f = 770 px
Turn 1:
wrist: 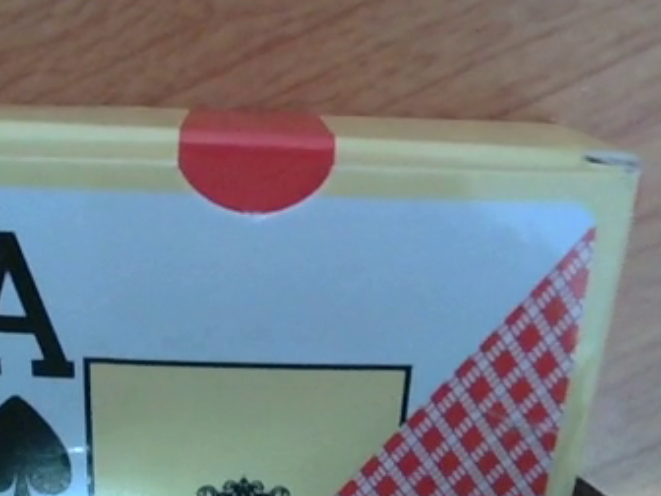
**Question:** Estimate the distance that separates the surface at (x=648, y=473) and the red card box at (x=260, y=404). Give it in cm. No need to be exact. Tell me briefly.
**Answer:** ~6 cm

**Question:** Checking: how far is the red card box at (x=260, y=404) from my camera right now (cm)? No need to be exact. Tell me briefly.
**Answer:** 7 cm or so.

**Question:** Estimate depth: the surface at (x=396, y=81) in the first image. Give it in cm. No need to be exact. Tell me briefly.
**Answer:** Roughly 8 cm from the viewpoint.

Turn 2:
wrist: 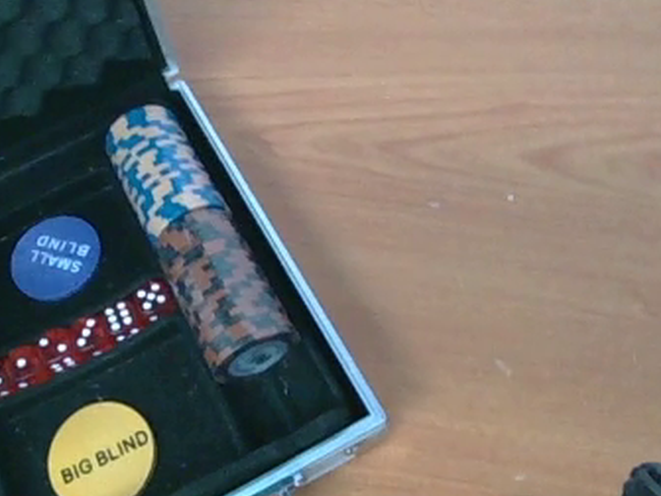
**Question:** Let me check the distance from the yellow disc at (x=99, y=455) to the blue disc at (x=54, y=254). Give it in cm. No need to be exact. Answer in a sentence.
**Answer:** It's about 11 cm.

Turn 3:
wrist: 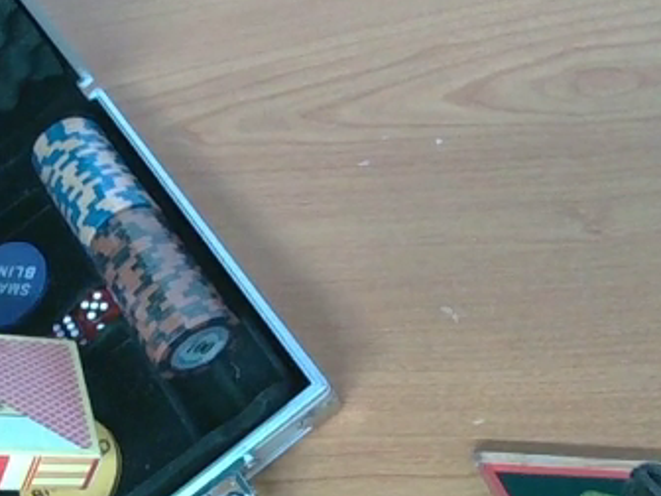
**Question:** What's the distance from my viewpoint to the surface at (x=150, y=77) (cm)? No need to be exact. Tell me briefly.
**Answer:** 42 cm from the camera.

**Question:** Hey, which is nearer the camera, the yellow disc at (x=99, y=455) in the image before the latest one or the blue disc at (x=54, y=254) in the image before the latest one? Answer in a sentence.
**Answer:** That would be the yellow disc.

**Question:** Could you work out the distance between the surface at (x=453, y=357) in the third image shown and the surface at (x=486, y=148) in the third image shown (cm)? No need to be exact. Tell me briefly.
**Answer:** Around 10 cm.

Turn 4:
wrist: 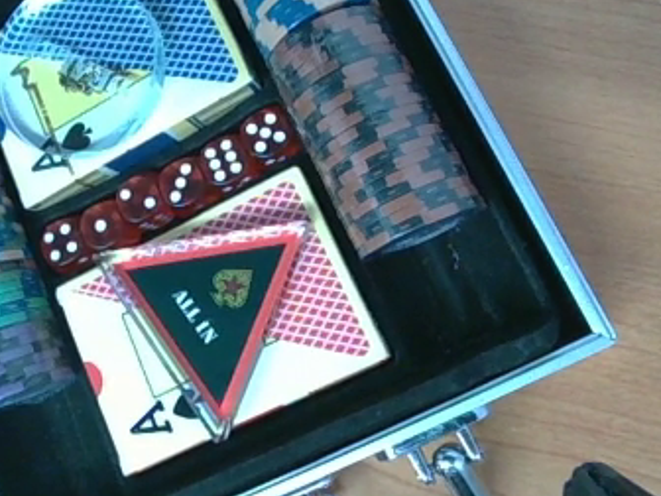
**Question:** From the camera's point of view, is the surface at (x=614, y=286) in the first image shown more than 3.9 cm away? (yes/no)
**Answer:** yes

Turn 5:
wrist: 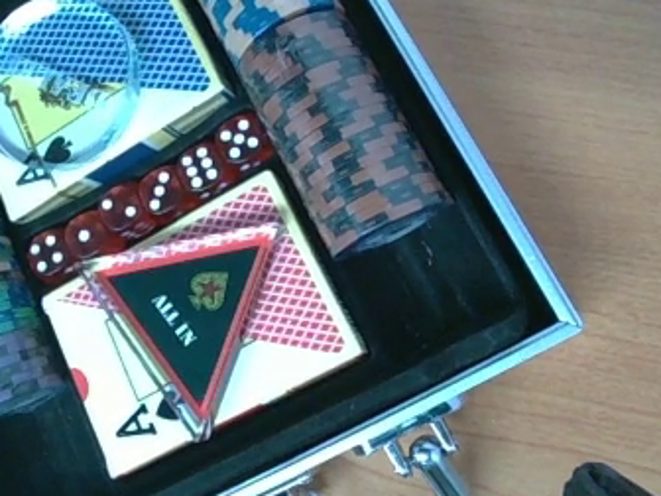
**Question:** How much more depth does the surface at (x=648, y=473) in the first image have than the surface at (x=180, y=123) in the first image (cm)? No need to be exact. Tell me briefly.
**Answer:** Approximately 4 cm.

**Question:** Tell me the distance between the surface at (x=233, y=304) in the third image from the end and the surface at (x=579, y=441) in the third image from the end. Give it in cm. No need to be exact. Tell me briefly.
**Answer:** About 14 cm, straight-line.

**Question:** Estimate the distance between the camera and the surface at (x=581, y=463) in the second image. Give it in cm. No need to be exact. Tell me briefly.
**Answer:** Maybe 31 cm.

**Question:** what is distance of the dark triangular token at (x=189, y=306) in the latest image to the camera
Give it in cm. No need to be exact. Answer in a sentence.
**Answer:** The depth is 24 cm.

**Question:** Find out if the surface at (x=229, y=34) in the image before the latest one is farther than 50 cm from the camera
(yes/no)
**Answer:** no

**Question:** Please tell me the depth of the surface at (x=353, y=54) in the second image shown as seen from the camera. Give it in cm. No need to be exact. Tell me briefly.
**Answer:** About 43 cm from the camera.

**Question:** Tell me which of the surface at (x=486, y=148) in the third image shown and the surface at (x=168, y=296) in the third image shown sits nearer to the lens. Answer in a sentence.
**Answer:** Pretty sure it's the surface at (x=168, y=296) in the third image shown.

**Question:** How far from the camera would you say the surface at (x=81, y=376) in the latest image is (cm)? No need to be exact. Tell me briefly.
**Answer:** 25 cm or so.

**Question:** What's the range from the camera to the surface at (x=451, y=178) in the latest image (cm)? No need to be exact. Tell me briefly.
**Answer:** Approximately 23 cm.

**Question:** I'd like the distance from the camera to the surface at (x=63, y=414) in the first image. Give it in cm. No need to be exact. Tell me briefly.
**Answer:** Depth: 7 cm.

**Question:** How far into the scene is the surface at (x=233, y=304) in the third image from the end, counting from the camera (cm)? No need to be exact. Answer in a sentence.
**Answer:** I'd estimate 32 cm.

